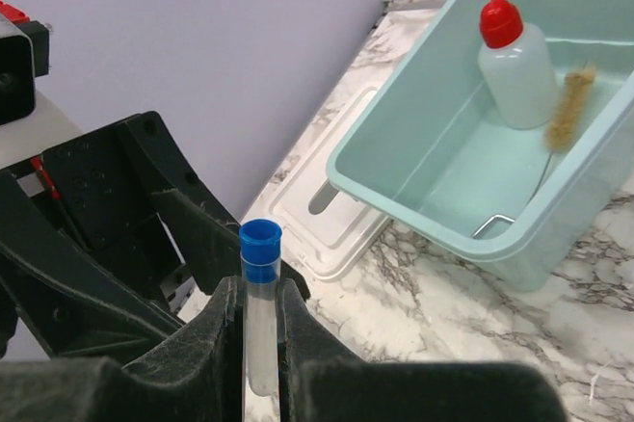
<question>What is the distance between the camera and the white lid at column 330, row 231, in mm? A rough figure will do. Just the number.</question>
<answer>565</answer>
<question>In the real world, how long is the blue cap at column 259, row 231, in mm? A rough figure will do. Just the number.</question>
<answer>20</answer>
<question>For this image, determine the depth of the blue cap at column 259, row 231. (in mm) A rough figure will do. Just the number.</question>
<answer>128</answer>
<question>Find the true width of the blue cap at column 259, row 231. (in mm) A rough figure will do. Just the number.</question>
<answer>12</answer>
<question>What distance is there between the white lid at column 330, row 231 and the blue cap at column 259, row 231, in mm? A rough figure will do. Just the number.</question>
<answer>444</answer>
